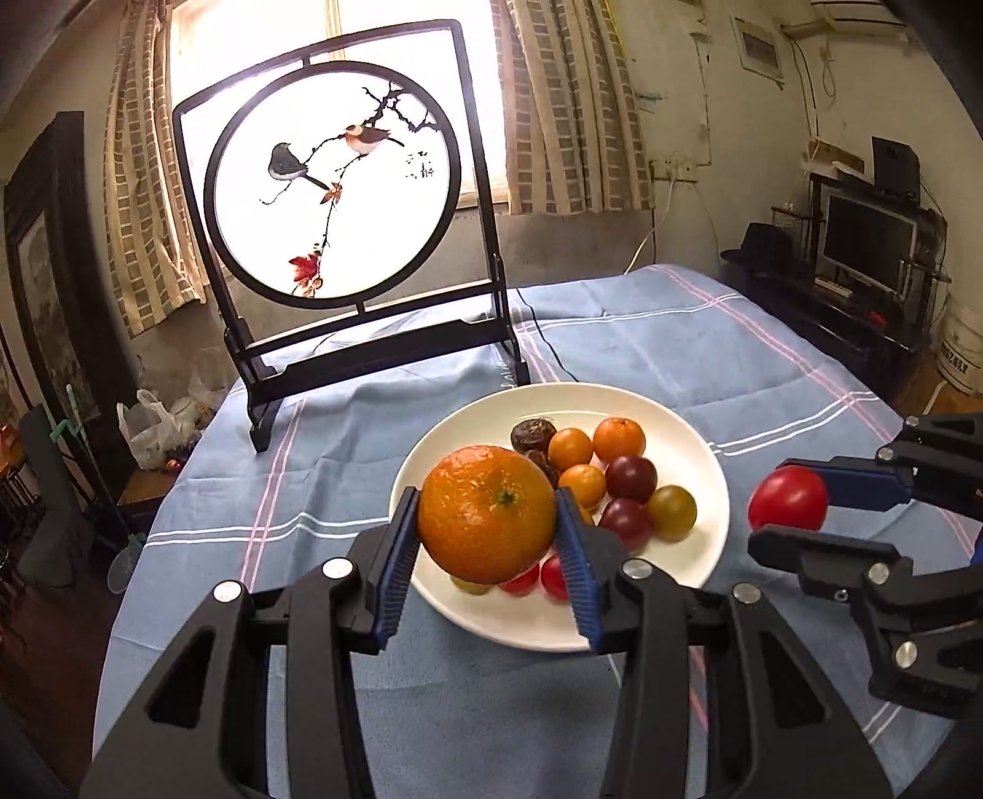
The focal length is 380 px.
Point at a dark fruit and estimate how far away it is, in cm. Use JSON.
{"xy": [630, 476], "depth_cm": 25.2}
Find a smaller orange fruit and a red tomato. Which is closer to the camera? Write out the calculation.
Smaller orange fruit: pixel (571, 447), depth ~ 29.0 cm
Red tomato: pixel (790, 498), depth ~ 8.8 cm
Comparison: 8.8 < 29.0
Answer: red tomato
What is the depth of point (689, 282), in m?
0.622
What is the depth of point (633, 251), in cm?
110.4
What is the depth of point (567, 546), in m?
0.095
